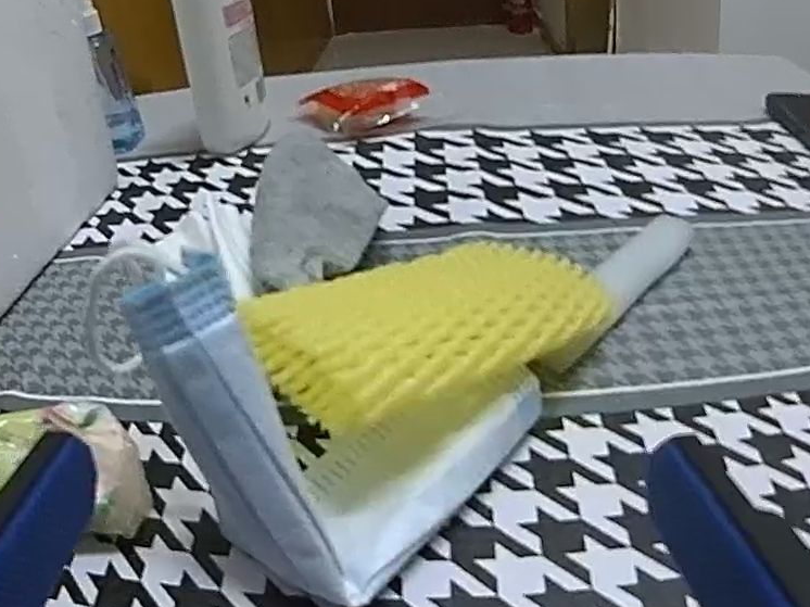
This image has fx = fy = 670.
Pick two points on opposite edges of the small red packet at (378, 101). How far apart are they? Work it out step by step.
True size ≈ 8.7 cm
Endpoints: (307, 120), (429, 89)
Size in pixels = sqrt((429 - 307)^2 + (120 - 89)^2) = 126 px
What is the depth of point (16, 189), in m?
0.297
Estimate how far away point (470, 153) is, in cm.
38.2
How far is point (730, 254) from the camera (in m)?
0.264
